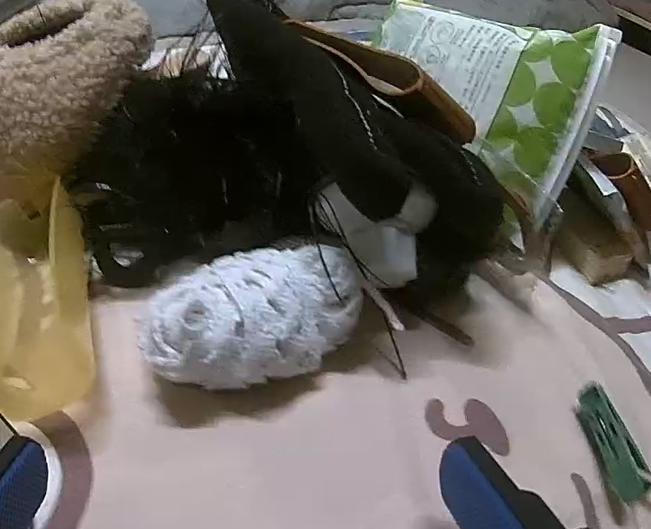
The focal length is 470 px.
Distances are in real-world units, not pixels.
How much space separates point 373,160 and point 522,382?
0.11 metres

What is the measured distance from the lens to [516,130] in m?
0.22

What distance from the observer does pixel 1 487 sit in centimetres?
7.0

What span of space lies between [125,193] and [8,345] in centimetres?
8.2

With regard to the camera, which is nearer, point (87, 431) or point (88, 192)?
point (87, 431)

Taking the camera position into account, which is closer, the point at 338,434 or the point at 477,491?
the point at 477,491

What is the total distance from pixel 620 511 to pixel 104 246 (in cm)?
23.8

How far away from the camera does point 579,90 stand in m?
0.20

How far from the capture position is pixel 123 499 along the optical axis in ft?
0.40

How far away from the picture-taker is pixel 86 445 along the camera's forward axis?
0.14m

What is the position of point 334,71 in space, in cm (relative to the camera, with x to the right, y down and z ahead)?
(0.5, -6.9, 15.9)

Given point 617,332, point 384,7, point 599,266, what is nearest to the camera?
point 617,332

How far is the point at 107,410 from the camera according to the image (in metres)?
0.15

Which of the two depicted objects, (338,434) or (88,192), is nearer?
(338,434)

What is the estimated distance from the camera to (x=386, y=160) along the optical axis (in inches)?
5.53

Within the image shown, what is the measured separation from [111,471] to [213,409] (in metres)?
0.04

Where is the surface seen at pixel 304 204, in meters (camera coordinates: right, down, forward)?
(-0.008, -0.024, 0.190)

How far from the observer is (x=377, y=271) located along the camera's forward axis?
7.02 inches

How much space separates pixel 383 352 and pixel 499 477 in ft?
0.31

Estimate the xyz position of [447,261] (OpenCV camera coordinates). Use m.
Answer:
(0.051, -0.002, 0.194)

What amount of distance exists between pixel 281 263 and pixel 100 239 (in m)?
0.09

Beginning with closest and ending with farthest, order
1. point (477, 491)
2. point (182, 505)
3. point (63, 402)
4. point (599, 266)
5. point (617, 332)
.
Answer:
point (477, 491) < point (182, 505) < point (63, 402) < point (617, 332) < point (599, 266)

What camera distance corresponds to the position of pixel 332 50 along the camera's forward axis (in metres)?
0.20
